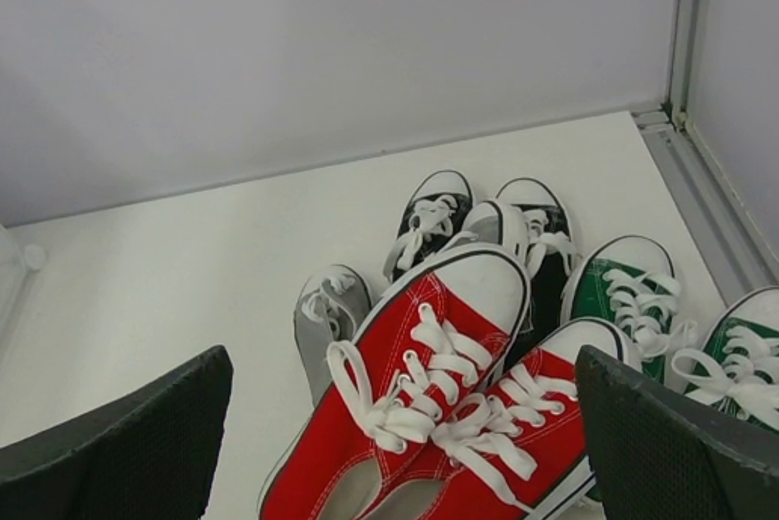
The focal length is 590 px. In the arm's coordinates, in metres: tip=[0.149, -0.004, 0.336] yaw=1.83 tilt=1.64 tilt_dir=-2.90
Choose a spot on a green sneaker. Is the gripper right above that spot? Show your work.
Green sneaker: pixel (763, 368)
Where the gripper would land: below the picture
Error right in the picture ≈ 0.197 m
Error up in the picture ≈ 0.154 m
Picture right, in the arm's axes = (cos(yaw), sin(yaw)) = (cos(1.83), sin(1.83)) = (-0.256, 0.967)
Picture up, in the arm's axes = (-sin(yaw), cos(yaw)) = (-0.967, -0.256)
Move = error right × picture right + error up × picture up = 0.197 × (-0.256, 0.967) + 0.154 × (-0.967, -0.256) = (-0.199, 0.151) m
Target = tip + move = (0.149, -0.004) + (-0.199, 0.151) = (-0.050, 0.147) m
Length of the move = √((-0.199)² + 0.151²) = 0.250 m
Lined up (within 0.02 m)? 0.250 ≥ 0.02, so no
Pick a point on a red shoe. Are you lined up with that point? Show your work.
Red shoe: pixel (437, 333)
Where the gripper would land: below the picture
Error right in the picture ≈ -0.019 m
Error up in the picture ≈ 0.151 m
Picture right, in the arm's axes = (cos(yaw), sin(yaw)) = (cos(1.83), sin(1.83)) = (-0.256, 0.967)
Picture up, in the arm's axes = (-sin(yaw), cos(yaw)) = (-0.967, -0.256)
Move = error right × picture right + error up × picture up = -0.019 × (-0.256, 0.967) + 0.151 × (-0.967, -0.256) = (-0.141, -0.057) m
Target = tip + move = (0.149, -0.004) + (-0.141, -0.057) = (0.008, -0.061) m
Length of the move = √((-0.141)² + (-0.057)²) = 0.152 m
Lined up (within 0.02 m)? 0.152 ≥ 0.02, so no
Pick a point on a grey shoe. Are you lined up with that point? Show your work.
Grey shoe: pixel (334, 304)
Where the gripper would land: below the picture
Error right in the picture ≈ -0.117 m
Error up in the picture ≈ 0.249 m
Picture right, in the arm's axes = (cos(yaw), sin(yaw)) = (cos(1.83), sin(1.83)) = (-0.256, 0.967)
Picture up, in the arm's axes = (-sin(yaw), cos(yaw)) = (-0.967, -0.256)
Move = error right × picture right + error up × picture up = -0.117 × (-0.256, 0.967) + 0.249 × (-0.967, -0.256) = (-0.211, -0.177) m
Target = tip + move = (0.149, -0.004) + (-0.211, -0.177) = (-0.062, -0.181) m
Length of the move = √((-0.211)² + (-0.177)²) = 0.275 m
Lined up (within 0.02 m)? 0.275 ≥ 0.02, so no
